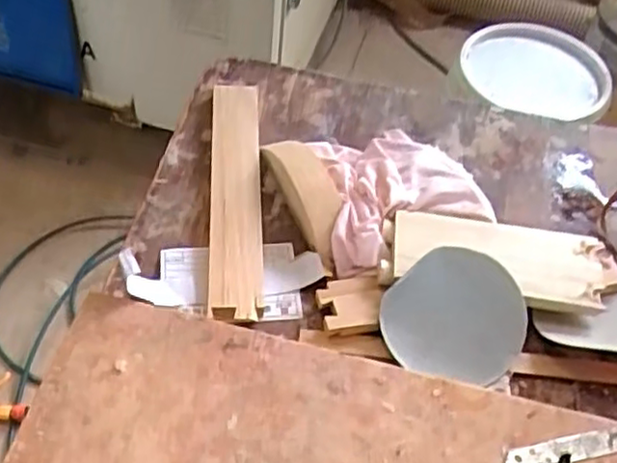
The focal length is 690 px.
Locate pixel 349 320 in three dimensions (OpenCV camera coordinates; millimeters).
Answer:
(34, 75, 584)

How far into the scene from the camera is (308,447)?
0.51m

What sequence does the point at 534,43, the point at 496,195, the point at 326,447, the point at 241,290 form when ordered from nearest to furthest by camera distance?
the point at 326,447 < the point at 241,290 < the point at 496,195 < the point at 534,43

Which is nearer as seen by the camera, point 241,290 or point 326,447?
point 326,447

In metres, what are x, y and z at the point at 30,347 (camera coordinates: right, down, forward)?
(-0.539, 0.226, 1.318)

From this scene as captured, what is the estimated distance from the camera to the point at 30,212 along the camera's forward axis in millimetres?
1567

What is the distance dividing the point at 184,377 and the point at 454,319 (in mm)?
226

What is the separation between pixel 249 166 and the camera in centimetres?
69.5

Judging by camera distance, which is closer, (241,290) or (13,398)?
(241,290)

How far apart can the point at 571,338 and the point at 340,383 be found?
0.675 feet

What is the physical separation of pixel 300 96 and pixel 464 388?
1.315 ft

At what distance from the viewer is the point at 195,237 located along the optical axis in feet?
2.08

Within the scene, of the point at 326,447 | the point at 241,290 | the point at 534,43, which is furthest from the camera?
the point at 534,43

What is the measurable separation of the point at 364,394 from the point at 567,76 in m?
1.14

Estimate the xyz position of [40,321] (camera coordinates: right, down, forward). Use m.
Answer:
(-0.525, 0.177, 1.330)

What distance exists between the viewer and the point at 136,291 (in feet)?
1.88

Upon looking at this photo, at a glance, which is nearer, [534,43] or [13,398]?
[13,398]

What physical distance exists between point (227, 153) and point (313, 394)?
0.900 feet

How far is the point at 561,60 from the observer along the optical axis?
57.58 inches

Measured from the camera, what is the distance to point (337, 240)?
61.7cm

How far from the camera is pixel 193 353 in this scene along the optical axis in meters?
0.54

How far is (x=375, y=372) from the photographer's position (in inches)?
21.70

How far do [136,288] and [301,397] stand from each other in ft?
0.54
